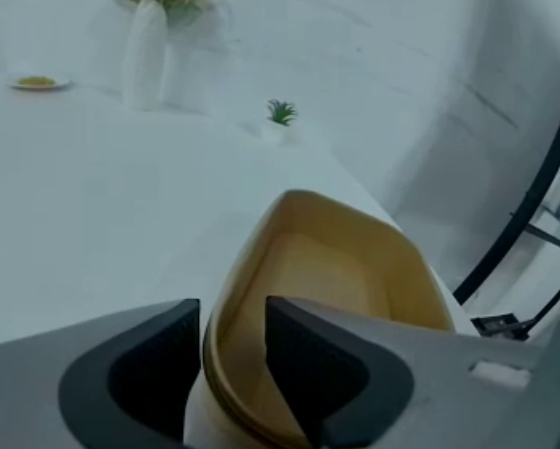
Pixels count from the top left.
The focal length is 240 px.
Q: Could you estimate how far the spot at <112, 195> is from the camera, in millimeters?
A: Somewhere near 188 mm.
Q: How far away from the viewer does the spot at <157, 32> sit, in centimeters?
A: It's 30.1 cm away.
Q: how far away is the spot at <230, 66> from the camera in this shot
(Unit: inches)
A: Roughly 17.4 in.
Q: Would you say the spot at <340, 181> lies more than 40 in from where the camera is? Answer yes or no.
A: no
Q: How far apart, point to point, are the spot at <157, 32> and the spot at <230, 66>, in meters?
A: 0.178 m or so.
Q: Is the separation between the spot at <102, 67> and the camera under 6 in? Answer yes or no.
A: no
